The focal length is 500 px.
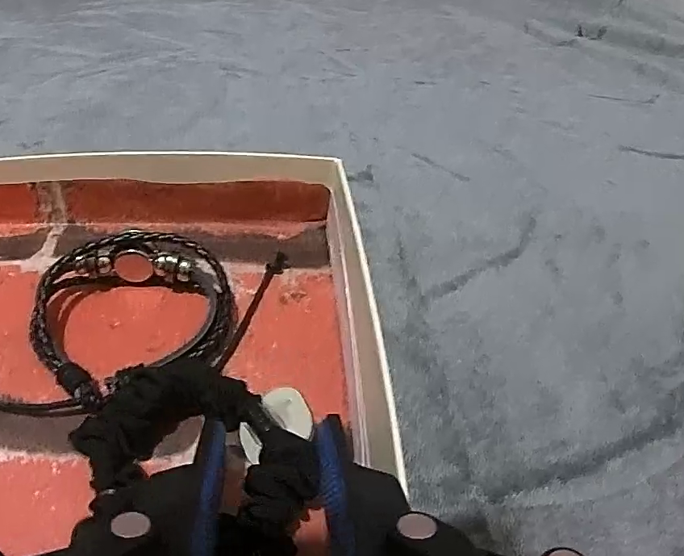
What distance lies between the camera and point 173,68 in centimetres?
30.6

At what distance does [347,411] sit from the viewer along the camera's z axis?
0.150 metres

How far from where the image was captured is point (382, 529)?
0.079 m

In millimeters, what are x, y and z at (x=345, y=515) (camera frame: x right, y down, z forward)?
(2, 42, 82)

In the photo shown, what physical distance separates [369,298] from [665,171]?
0.275m

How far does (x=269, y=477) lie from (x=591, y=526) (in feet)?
0.348

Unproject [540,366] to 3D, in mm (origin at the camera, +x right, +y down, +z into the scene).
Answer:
(76, 32, 177)

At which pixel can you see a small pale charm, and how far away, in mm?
(289,413), 143 mm

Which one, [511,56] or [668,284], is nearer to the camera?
[668,284]

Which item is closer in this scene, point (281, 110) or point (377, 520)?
point (377, 520)

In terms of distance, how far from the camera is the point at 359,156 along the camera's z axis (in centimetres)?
25.7

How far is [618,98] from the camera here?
1.201ft

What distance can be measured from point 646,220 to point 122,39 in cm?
39.3

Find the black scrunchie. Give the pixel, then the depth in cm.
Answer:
(181,411), 13.6 cm

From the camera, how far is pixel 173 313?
0.165 m

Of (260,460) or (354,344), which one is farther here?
(354,344)

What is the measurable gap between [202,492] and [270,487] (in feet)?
0.124

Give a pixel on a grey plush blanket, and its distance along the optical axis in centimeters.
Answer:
(589, 198), 26.1 centimeters

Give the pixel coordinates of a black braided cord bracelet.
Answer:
(128, 297)

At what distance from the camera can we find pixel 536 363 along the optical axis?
0.581ft

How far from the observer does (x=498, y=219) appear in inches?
9.28
